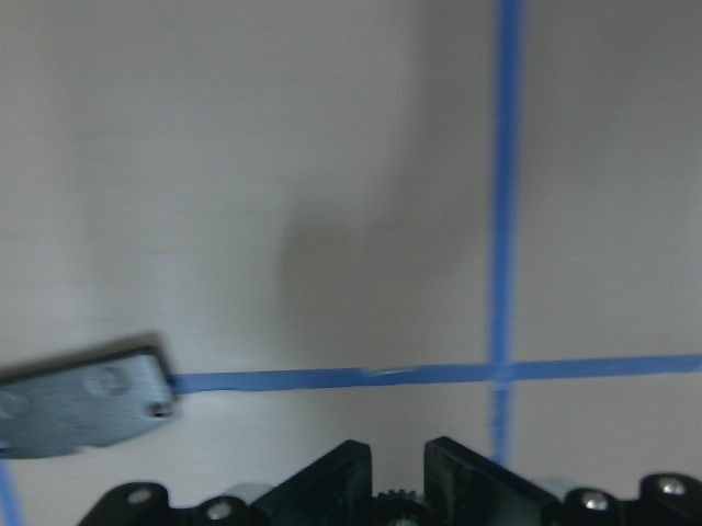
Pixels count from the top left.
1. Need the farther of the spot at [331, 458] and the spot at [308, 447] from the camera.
spot at [308, 447]
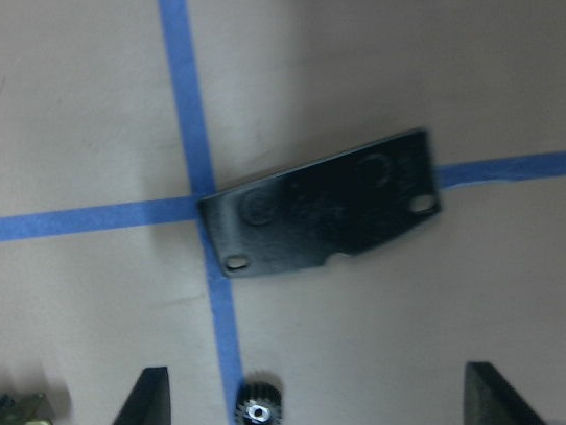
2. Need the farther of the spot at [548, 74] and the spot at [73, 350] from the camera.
spot at [73, 350]
